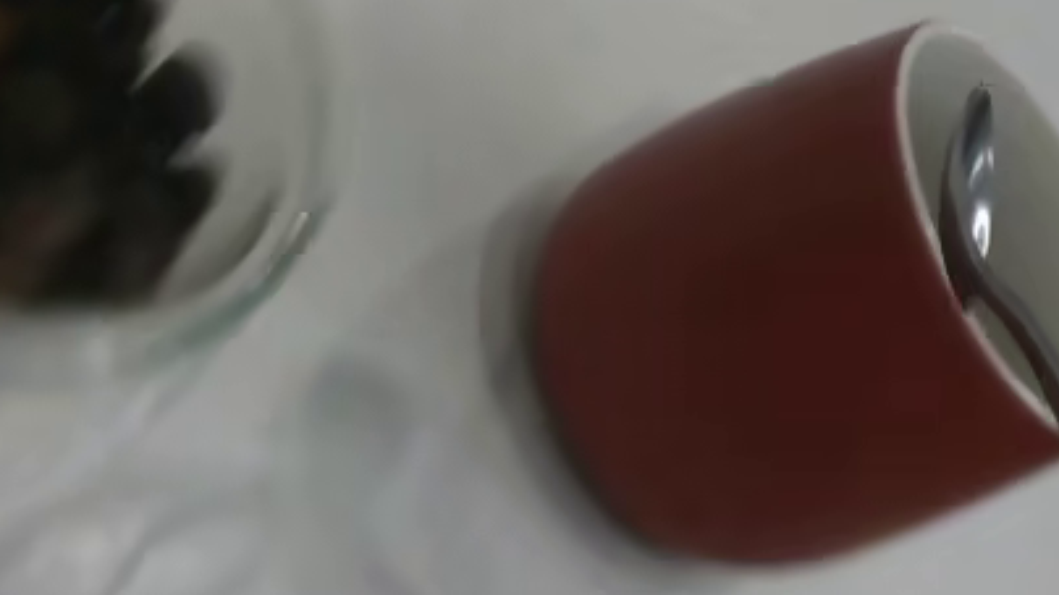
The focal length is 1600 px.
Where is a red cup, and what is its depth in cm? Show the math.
Position in the image: (766, 373)
Opposite edges: (732, 95), (911, 526)
Apparent size = √((911 − 732)² + (526 − 95)²) = 467 px
Actual size ≈ 8.3 cm
Distance from the camera = focal length × actual size ÷ apparent size = 1600 × 8.3 ÷ 467 = 28.4 cm
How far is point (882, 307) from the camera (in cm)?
25.4
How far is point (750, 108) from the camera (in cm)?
28.0
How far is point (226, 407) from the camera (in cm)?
25.0
